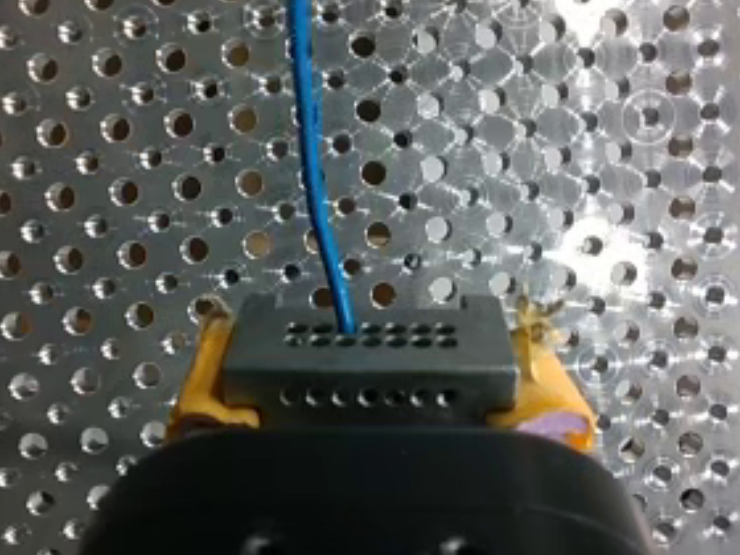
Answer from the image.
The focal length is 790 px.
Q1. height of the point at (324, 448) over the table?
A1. 17.8 cm

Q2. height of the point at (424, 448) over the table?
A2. 17.8 cm

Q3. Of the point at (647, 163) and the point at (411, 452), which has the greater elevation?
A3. the point at (411, 452)

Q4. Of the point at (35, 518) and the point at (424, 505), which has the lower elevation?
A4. the point at (35, 518)

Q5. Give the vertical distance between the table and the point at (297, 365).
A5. 15.0 cm

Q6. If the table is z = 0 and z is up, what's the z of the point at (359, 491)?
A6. 18.4 cm

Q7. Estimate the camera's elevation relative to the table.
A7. 25.9 cm

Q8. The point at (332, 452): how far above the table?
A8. 17.8 cm

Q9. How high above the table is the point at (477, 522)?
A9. 18.8 cm

